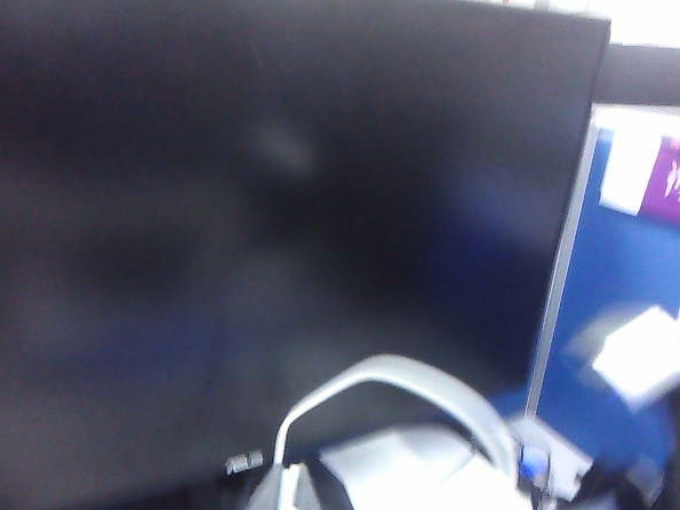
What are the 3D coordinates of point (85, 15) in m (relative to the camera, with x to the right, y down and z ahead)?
(-0.133, -0.125, 0.274)

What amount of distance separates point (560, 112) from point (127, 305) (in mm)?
380

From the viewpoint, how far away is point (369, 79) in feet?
1.181

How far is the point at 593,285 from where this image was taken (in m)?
0.707

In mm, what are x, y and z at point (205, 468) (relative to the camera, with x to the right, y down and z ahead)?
(-109, 173, 421)

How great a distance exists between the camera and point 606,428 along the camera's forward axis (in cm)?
72.4

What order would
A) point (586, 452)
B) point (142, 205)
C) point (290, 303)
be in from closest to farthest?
point (142, 205), point (290, 303), point (586, 452)

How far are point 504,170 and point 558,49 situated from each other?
0.103m

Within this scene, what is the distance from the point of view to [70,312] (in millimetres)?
327

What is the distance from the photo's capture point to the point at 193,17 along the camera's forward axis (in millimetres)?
297

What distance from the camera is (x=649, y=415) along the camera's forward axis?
66.6 centimetres

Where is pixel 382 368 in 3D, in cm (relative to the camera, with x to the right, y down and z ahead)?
(3.8, 10.2, 46.3)

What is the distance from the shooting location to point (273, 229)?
0.369 m

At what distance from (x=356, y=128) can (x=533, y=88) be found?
16.4cm

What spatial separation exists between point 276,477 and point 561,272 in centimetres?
74.1

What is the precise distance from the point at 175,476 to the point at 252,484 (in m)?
0.119

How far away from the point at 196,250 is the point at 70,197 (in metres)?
0.081

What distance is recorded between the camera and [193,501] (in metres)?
0.500

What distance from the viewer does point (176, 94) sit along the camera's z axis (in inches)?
12.15

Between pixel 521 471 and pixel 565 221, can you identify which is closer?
pixel 565 221

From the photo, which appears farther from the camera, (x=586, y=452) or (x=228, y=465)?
(x=586, y=452)

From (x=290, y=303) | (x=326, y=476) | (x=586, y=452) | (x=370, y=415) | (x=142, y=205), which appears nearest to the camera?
(x=142, y=205)

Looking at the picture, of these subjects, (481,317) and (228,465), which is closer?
(228,465)
